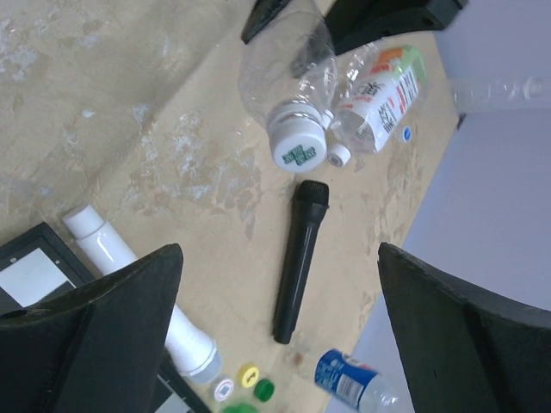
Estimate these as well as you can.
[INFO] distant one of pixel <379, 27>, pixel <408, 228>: pixel <408, 228>
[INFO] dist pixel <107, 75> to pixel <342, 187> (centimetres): 36.8
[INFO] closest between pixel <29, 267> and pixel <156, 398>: pixel <29, 267>
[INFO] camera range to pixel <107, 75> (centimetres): 30.0
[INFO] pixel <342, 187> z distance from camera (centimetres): 55.3
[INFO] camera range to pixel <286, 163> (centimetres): 18.6
